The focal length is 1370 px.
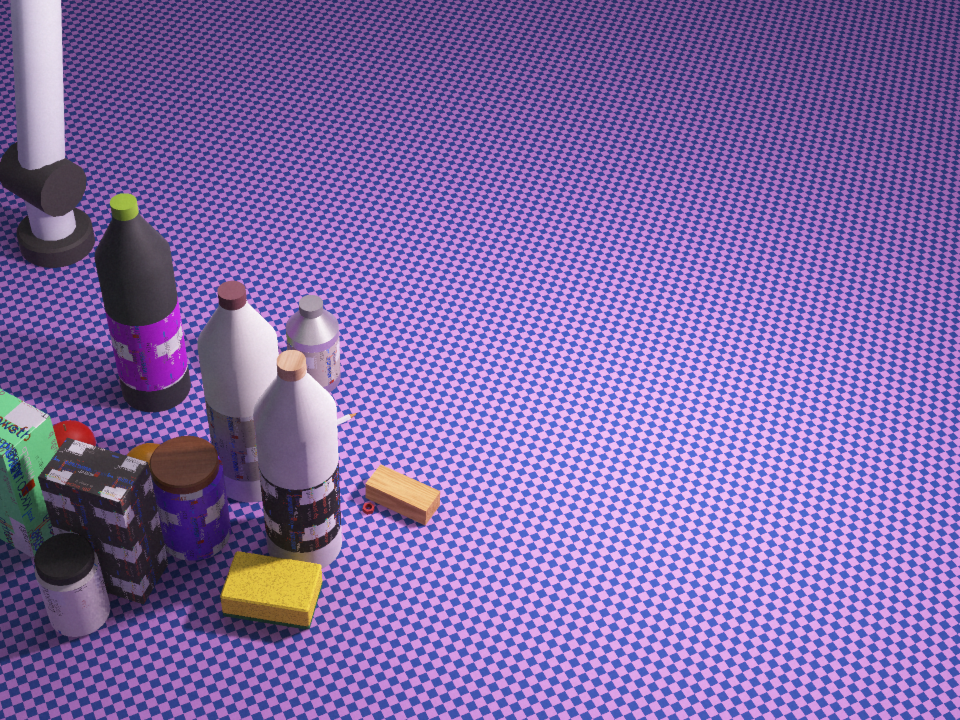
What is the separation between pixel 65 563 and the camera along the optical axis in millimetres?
1447

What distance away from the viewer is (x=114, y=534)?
1.461 metres

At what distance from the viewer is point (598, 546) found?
1.635 m

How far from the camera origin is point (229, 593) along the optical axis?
1.519m

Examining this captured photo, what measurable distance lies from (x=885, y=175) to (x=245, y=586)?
1235mm

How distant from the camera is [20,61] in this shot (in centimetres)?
173.9

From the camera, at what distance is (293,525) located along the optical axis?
1.523 metres

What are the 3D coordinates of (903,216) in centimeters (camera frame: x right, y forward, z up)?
(65.0, 209.7, 22.0)

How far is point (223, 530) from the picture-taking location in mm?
1583

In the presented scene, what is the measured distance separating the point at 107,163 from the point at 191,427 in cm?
56.6

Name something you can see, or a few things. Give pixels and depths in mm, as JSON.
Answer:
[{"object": "sponge", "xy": [271, 590], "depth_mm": 1524}, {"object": "box", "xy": [108, 514], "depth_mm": 1437}]

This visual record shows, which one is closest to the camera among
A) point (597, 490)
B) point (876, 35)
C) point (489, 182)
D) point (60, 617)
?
point (60, 617)

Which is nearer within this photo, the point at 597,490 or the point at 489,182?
the point at 597,490

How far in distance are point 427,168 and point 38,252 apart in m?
0.596

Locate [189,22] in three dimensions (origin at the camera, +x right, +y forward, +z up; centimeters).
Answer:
(-50.4, 237.3, 58.6)

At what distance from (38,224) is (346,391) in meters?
0.505

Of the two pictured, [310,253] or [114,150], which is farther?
[114,150]

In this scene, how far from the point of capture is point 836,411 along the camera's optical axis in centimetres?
180.7
